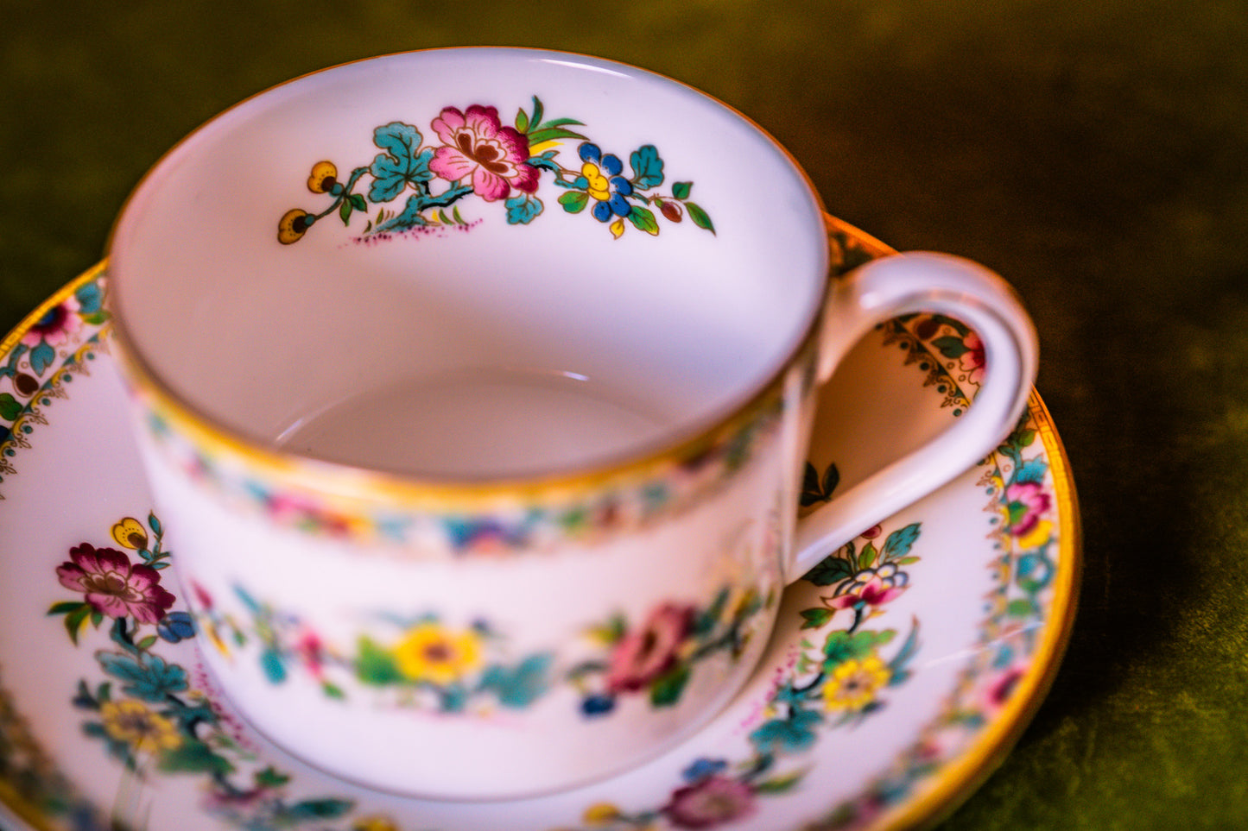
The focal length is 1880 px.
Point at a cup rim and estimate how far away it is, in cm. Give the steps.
Location: (449, 486)
Edge pixels: (120, 361), (814, 346)
Span in pixels = √((814 - 120)² + (361 - 346)²) = 694 px
Actual span ≈ 7.0 cm
Distance = focal length × actual span / span in pixels = 1880 × 7.0 / 694 = 19.0 cm
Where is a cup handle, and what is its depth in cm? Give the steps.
Location: (969, 430)
Edge pixels: (791, 579), (971, 262)
Span in pixels = √((971 - 791)² + (579 - 262)²) = 365 px
Actual span ≈ 4.3 cm
Distance = focal length × actual span / span in pixels = 1880 × 4.3 / 365 = 22.1 cm
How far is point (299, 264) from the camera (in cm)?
26.8
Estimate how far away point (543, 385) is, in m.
0.29
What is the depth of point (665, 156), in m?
0.26
